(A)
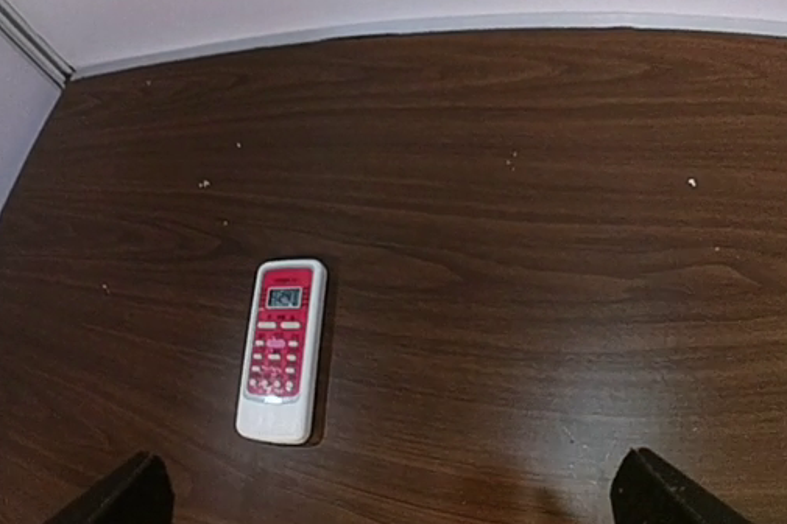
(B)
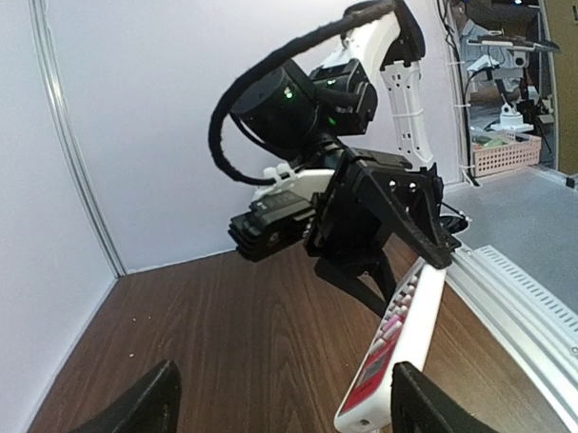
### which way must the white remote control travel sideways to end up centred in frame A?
Right.

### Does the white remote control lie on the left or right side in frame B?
Right.

